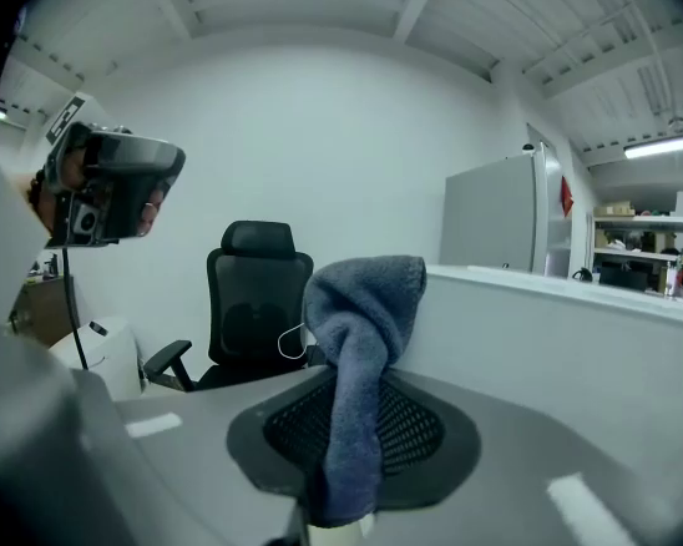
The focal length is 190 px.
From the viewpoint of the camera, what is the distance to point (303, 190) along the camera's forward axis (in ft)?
3.16

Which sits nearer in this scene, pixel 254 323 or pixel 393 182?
pixel 254 323

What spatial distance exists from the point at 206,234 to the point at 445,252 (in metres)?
1.32

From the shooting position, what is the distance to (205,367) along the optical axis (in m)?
1.01

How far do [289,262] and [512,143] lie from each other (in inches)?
70.79

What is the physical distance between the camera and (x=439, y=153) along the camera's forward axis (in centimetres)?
99.6

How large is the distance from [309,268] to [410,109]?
3.947 ft

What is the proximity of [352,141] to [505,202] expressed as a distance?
0.85m

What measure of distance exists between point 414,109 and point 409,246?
0.93 metres

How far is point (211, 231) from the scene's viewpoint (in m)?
0.94

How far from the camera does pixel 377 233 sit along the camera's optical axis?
1.02 m

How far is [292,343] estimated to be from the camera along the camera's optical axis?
873 mm

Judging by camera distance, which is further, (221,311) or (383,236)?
(383,236)

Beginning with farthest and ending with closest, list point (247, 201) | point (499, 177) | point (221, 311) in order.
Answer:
point (247, 201) > point (221, 311) > point (499, 177)

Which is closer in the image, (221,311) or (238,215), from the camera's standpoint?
(221,311)

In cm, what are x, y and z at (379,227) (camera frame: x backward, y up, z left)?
(-102.2, 25.6, -21.0)

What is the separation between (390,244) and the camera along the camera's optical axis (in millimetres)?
1040

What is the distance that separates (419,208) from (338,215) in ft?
1.59

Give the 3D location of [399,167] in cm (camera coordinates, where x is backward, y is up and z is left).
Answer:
(-98.9, 62.4, -33.0)

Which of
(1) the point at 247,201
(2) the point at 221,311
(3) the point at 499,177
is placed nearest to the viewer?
(3) the point at 499,177

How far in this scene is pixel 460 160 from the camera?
39.82 inches

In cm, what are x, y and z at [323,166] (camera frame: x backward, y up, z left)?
(-95.7, 58.3, 10.7)

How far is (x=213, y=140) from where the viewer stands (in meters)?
0.88
